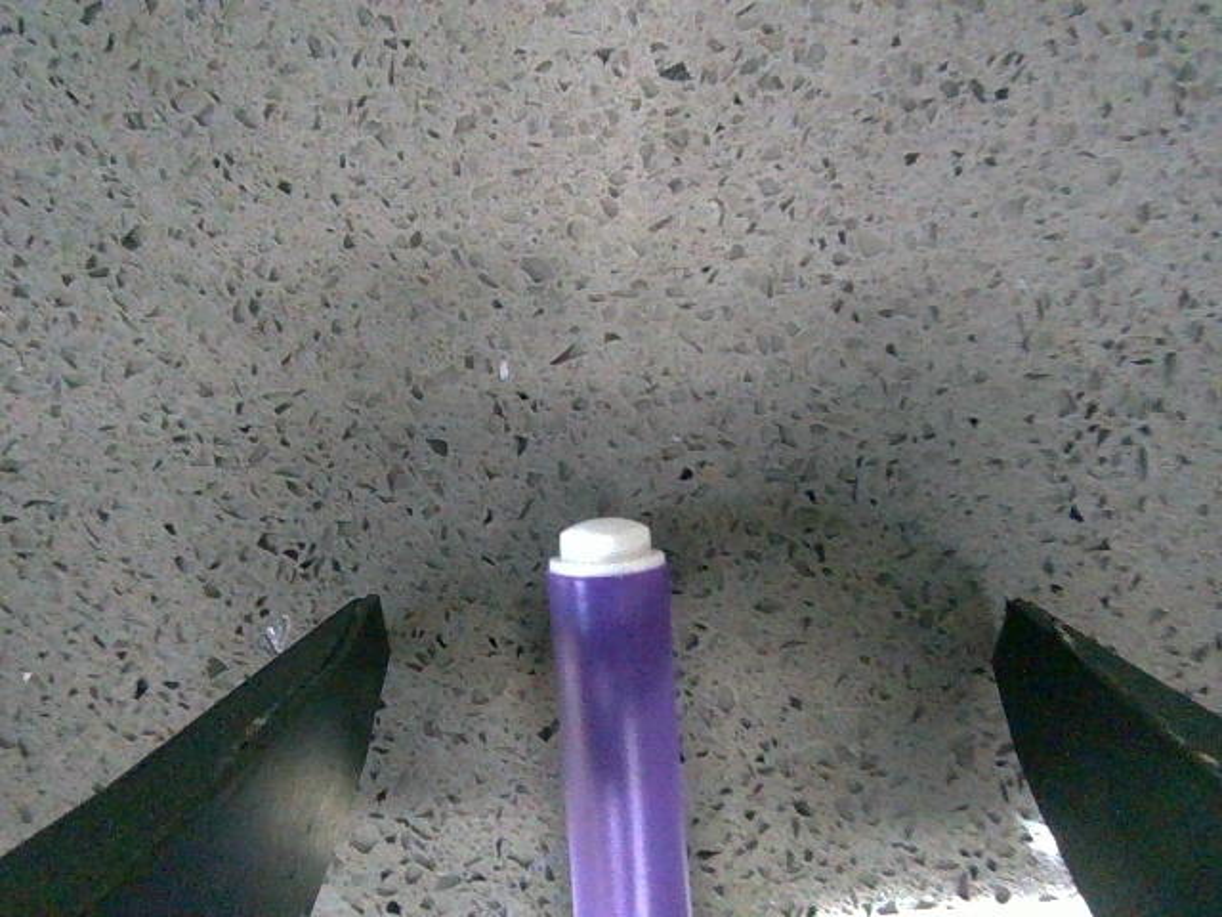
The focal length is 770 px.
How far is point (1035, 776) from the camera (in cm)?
9.4
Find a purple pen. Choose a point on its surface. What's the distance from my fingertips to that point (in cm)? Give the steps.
Where the fingertips would meet: at (677, 630), depth ≈ 10.2 cm
Purple pen: at (608, 581), depth ≈ 9.2 cm
Ahead = object depth − fingertip depth = 9.2 − 10.2 = -1.0 cm
Right of the fingertips ≈ -0.9 cm
Down from the fingertips ≈ -0.8 cm
Distance = √(ahead² + right² + down²) = √((-1.0)² + (-0.9)² + (-0.8)²) = 1.6 cm
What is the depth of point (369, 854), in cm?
10.5
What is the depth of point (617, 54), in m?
0.106
